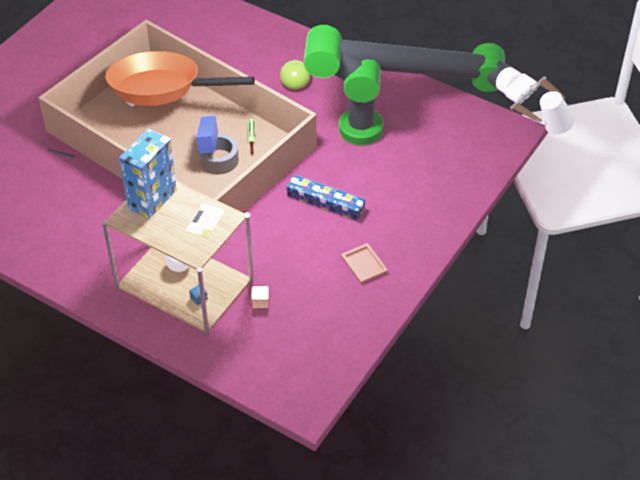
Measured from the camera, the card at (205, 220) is 2.8 m away.
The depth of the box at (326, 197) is 3.2 m.
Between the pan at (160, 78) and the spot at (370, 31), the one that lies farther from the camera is the spot at (370, 31).
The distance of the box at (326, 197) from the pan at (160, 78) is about 0.6 m.
